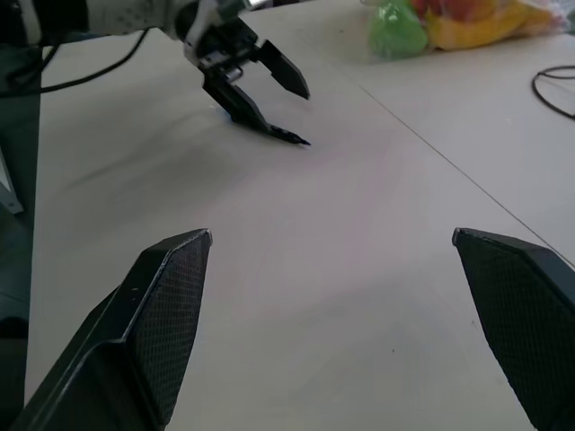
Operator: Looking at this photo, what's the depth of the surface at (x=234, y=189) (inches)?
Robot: 13.1 in
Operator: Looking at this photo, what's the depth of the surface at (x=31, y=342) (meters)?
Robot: 0.245 m
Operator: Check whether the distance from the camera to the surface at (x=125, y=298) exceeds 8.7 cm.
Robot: Nope
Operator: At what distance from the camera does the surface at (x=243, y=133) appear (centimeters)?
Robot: 39.1 cm
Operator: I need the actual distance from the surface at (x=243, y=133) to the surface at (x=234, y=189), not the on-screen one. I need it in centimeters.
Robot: 8.7 cm
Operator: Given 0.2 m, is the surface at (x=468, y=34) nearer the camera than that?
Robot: Nope
